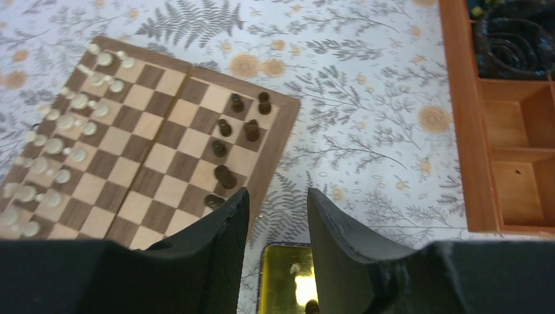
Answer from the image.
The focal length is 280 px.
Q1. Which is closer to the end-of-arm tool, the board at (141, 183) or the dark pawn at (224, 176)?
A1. The dark pawn.

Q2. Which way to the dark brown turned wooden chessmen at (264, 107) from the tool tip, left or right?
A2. Left.

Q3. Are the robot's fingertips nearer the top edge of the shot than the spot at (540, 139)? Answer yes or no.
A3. No.

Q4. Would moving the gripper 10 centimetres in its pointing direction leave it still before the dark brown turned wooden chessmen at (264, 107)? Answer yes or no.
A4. Yes.

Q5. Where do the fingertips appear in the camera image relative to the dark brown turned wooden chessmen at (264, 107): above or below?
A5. Below.

